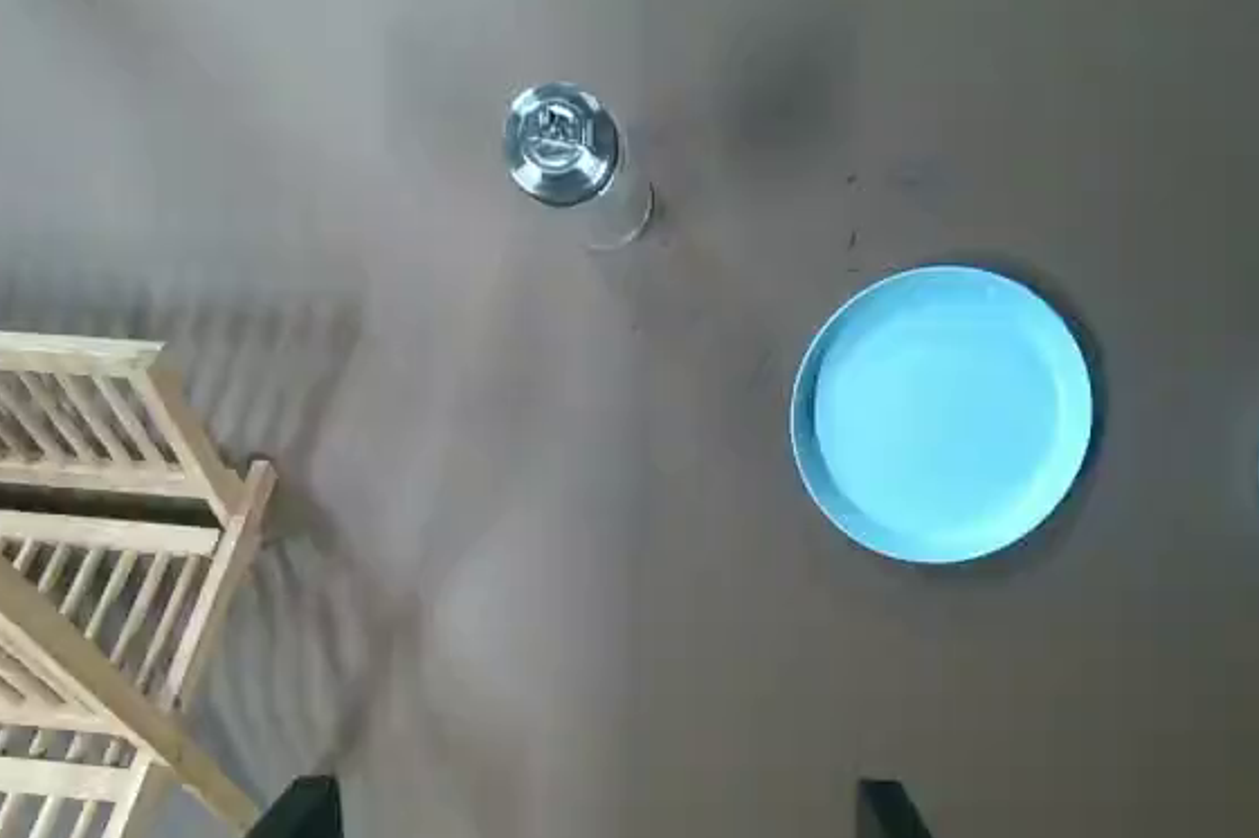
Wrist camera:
### Width of the blue plate @ column 943, row 405 please.
(A) 2 cm
(B) 9 cm
(C) 19 cm
(D) 5 cm
C

### What depth would a depth sensor at the camera report for the blue plate @ column 943, row 405?
(A) 15 cm
(B) 56 cm
(C) 29 cm
B

